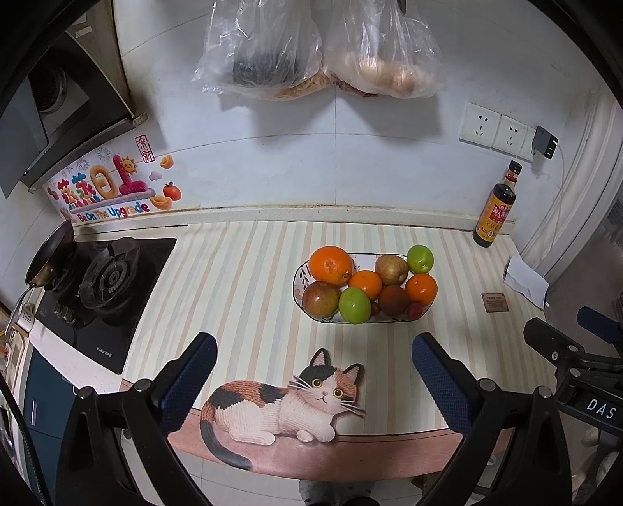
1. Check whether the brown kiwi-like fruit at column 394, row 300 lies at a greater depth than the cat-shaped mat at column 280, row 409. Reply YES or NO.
YES
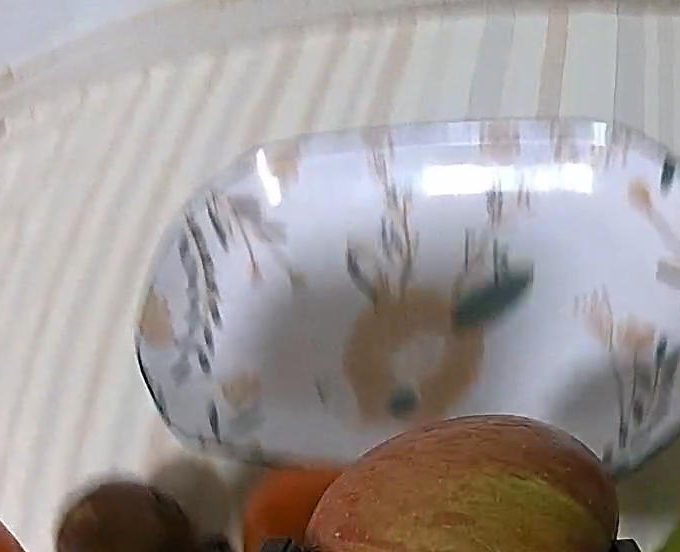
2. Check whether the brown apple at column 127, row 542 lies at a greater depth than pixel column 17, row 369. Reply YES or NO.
NO
